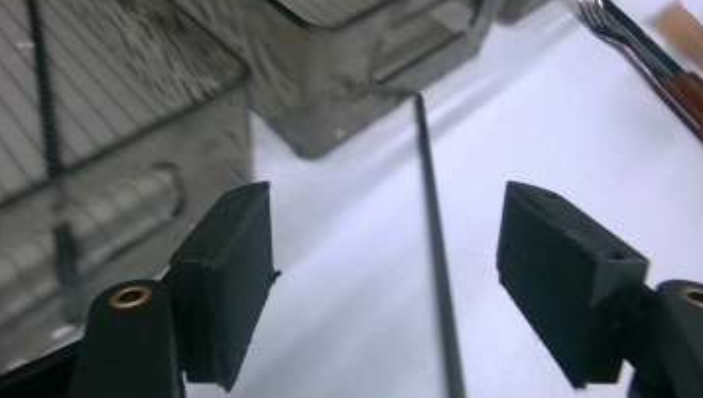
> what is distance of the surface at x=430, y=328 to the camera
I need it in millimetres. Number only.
179
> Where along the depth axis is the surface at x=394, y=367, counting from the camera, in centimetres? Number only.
16.9
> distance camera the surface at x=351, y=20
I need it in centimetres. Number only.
15.4
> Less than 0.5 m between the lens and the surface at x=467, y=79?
Yes.
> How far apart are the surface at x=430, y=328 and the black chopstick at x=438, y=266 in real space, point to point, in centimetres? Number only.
2.8
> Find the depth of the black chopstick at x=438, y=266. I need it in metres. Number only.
0.194
